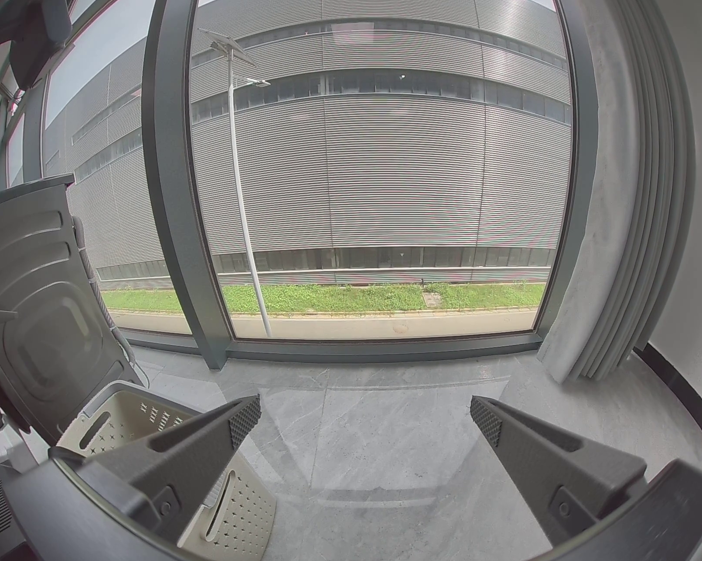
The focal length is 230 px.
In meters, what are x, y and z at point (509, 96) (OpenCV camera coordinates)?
(0.523, -0.624, 0.527)

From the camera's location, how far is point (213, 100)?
58.0cm

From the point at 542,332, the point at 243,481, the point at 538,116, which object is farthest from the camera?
the point at 542,332

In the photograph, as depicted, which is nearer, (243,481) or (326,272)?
(243,481)

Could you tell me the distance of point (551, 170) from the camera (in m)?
0.615

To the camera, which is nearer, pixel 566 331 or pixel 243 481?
pixel 243 481

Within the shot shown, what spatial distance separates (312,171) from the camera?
0.686m

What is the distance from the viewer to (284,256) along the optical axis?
815 mm

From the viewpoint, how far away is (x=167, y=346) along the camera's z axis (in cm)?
94.1

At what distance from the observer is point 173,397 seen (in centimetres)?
70.0

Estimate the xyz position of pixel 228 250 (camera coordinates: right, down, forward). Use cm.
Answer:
(-47.0, -11.5, 81.2)

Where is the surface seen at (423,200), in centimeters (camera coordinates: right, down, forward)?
(23.9, -26.6, 70.8)

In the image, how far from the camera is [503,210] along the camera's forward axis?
2.291 ft

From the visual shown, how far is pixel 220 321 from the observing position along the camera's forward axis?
886 millimetres

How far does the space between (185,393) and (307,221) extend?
2.710 ft

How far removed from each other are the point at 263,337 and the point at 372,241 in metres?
0.643

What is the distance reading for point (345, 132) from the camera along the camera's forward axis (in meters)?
0.631

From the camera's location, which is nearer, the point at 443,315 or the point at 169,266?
the point at 169,266

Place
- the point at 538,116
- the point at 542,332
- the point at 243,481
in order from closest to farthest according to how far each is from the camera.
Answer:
the point at 243,481
the point at 538,116
the point at 542,332

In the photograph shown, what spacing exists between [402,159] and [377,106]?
0.610 feet

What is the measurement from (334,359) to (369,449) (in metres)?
0.390

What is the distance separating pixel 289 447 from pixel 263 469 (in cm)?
10.0

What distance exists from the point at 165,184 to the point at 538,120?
4.177 feet
